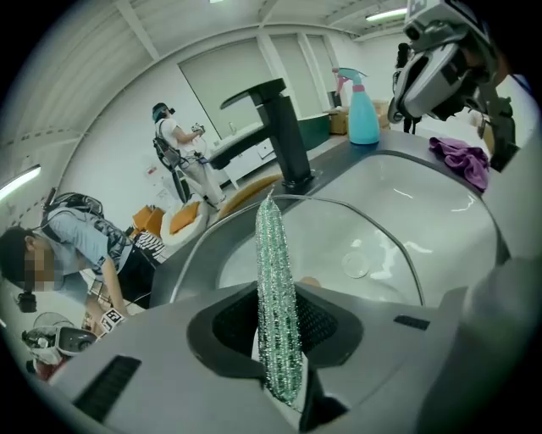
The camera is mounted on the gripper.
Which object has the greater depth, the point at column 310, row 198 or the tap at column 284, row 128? Checking the point at column 310, row 198 against the tap at column 284, row 128, the farther from the camera turns out to be the point at column 310, row 198.
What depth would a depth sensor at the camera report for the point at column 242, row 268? The camera sees the point at column 242, row 268 at a depth of 19 cm.
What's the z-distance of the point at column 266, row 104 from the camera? In camera coordinates, the point at column 266, row 104 has a depth of 14 cm.
